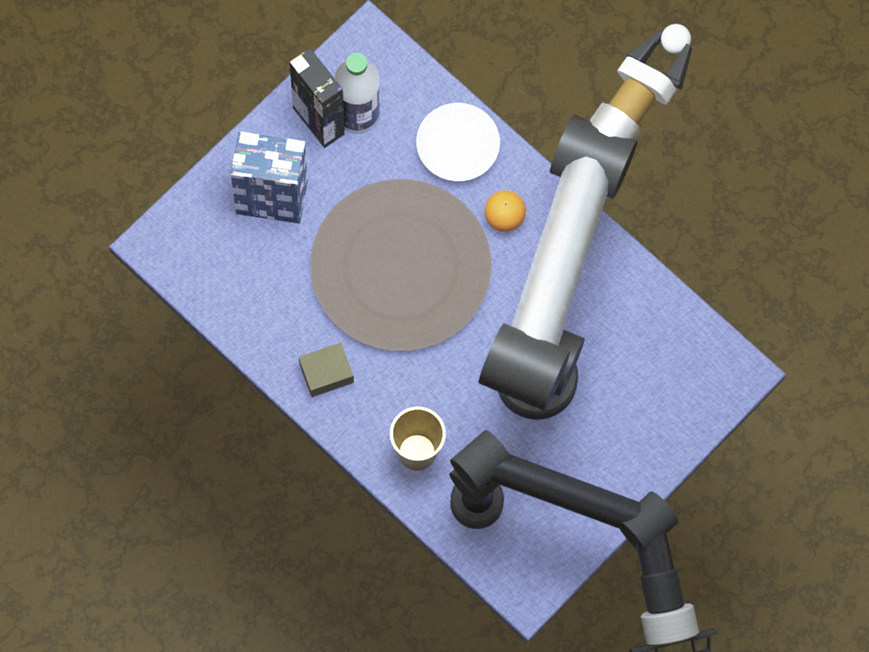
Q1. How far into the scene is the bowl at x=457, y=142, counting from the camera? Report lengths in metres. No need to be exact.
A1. roughly 4.8 m

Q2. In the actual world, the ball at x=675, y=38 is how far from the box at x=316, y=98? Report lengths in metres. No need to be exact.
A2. roughly 0.5 m

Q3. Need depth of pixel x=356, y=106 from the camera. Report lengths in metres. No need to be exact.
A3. roughly 4.7 m

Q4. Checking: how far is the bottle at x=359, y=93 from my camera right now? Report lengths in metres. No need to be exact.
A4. roughly 4.7 m

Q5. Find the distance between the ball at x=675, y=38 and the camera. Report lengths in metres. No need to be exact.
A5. roughly 4.6 m

